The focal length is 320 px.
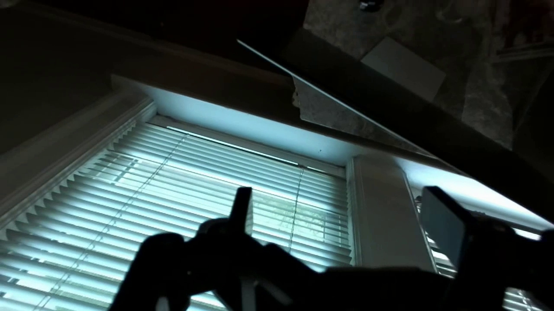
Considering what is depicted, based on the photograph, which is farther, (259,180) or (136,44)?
(136,44)

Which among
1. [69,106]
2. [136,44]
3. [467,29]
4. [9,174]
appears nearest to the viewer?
[9,174]

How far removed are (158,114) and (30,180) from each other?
43.1 centimetres

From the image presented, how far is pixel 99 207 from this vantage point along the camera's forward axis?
0.59 metres

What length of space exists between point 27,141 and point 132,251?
1.103 feet

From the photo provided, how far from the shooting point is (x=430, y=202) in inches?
5.91

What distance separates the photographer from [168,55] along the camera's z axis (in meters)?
1.29

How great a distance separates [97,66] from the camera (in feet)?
3.42

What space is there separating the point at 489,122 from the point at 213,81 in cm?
85.9

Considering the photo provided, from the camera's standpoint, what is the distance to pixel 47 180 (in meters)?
0.58

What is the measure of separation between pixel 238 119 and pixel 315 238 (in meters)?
0.43

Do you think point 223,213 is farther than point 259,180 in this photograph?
No

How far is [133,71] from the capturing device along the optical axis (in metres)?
1.08

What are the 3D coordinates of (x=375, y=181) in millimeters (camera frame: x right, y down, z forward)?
(254, 62, 833)

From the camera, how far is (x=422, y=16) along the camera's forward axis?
676 millimetres

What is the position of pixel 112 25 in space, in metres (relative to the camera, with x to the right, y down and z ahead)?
(-0.711, -0.567, 1.359)

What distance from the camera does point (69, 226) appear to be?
540 mm

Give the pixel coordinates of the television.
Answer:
(372, 93)
